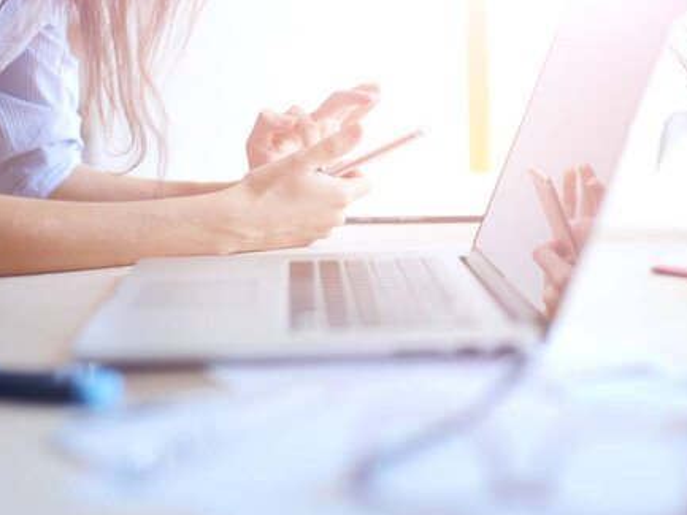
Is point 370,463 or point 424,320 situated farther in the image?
point 424,320

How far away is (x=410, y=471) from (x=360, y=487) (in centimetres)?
2

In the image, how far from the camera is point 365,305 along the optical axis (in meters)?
0.52

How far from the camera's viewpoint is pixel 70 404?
1.29 ft

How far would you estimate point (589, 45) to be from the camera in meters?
0.64

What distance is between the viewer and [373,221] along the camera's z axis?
1032 millimetres

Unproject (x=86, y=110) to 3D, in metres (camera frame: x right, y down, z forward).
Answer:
(-0.44, -0.25, 1.44)

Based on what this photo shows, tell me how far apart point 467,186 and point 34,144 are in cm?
62

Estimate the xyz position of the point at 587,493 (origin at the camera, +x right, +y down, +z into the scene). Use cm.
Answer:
(9, 8, 28)

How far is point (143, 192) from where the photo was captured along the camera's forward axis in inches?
43.2

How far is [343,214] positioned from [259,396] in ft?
1.52

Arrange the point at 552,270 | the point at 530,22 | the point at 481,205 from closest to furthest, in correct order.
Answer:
the point at 552,270
the point at 481,205
the point at 530,22

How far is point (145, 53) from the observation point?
3.42 feet

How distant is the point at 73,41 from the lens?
45.2 inches

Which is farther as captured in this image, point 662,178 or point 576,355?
point 662,178

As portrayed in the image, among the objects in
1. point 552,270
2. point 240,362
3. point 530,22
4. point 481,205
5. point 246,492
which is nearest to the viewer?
point 246,492

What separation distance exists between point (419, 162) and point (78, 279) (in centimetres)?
108

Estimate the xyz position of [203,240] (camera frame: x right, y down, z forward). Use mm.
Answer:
(-128, -16, 765)

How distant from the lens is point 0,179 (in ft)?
3.78

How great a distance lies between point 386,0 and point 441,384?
137cm

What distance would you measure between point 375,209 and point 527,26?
2.45ft

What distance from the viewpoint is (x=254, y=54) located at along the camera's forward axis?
5.50 ft

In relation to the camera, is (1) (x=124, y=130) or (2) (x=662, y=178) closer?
(2) (x=662, y=178)
